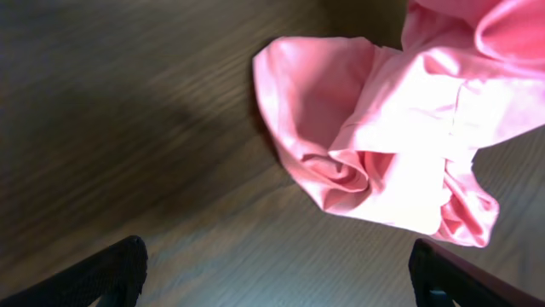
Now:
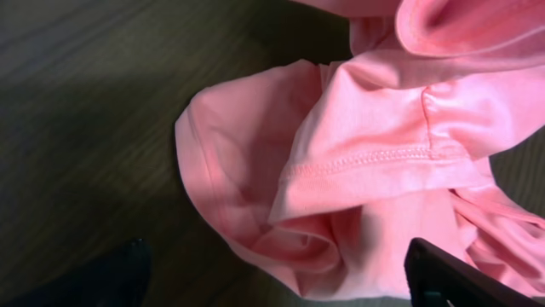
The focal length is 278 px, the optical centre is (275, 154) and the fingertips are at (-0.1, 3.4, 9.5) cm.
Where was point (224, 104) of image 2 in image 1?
[295, 54]
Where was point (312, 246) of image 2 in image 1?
[343, 174]
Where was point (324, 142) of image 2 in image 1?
[392, 104]
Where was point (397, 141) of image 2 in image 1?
[434, 116]
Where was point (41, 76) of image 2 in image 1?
out of view
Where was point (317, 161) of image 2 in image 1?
[383, 116]
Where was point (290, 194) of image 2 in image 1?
[357, 134]
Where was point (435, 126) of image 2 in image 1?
[459, 112]
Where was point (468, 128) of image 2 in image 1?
[477, 119]
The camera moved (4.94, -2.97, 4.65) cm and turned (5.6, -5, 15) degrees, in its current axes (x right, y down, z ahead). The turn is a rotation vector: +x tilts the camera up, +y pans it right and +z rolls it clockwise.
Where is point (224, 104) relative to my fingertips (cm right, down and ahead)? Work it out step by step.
Match in image 1: (295, 54)
Lens distortion: small
With the camera's turn undone = (295, 54) rotated by (-5.6, 5, -15) degrees = (296, 78)
Parallax in x = 296 - 224 = 72 px
Pixels from centre = 296 - 275 = 21 px
Depth = (focal length × move right - pixels from centre × move ahead) / parallax = (278 × 4.94 - 21 × 4.65) / 72 = (1373.32 - 97.65) / 72 = 1275.67 / 72 = 17.7 cm
Right of the camera = (x - centre x) × depth / focal length = (224 - 275) × 17.7 / 278 = -3.2 cm
Down from the camera = (y - centre y) × depth / focal length = (104 - 154) × 17.7 / 278 = -3.2 cm
Offset = (right, down, depth) - fingertips = (-3.2, -3.2, 17.7) - (-0.1, 3.4, 9.5) = (-3.1, -6.6, 8.2) cm
Would the fingertips close on that exact spot? no
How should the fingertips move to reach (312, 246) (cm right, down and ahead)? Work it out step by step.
Match in image 1: (343, 174)
Lens distortion: small
With the camera's turn undone = (343, 174) rotated by (-5.6, 5, -15) degrees = (376, 180)
Parallax in y = 180 - 246 = -66 px
Pixels from centre = 180 - 154 = 26 px
Depth = (focal length × move down - pixels from centre × move ahead) / parallax = (278 × (-2.97) - 26 × 4.65) / (-66) = (-825.66 - 120.9) / (-66) = -946.56 / (-66) = 14.3 cm
Right of the camera = (x - centre x) × depth / focal length = (312 - 275) × 14.3 / 278 = 1.9 cm
Down from the camera = (y - centre y) × depth / focal length = (246 - 154) × 14.3 / 278 = 4.7 cm
Offset = (right, down, depth) - fingertips = (1.9, 4.7, 14.3) - (-0.1, 3.4, 9.5) = (2.0, 1.3, 4.8) cm
Would the fingertips close on that exact spot? no
